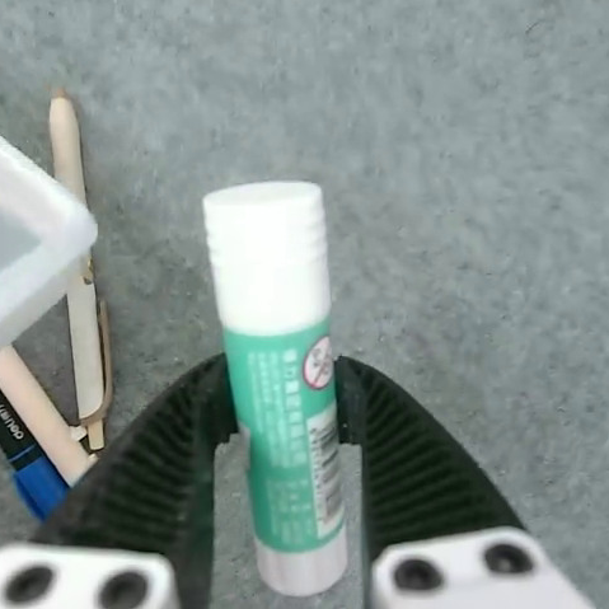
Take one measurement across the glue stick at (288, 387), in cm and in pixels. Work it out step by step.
Physical size ≈ 2.2 cm
Edge pixels: (231, 395), (335, 382)
Size in pixels = √((335 - 231)² + (395 - 382)²) = 105 px
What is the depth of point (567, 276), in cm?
28.7
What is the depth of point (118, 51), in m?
0.239
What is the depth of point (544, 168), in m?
0.284
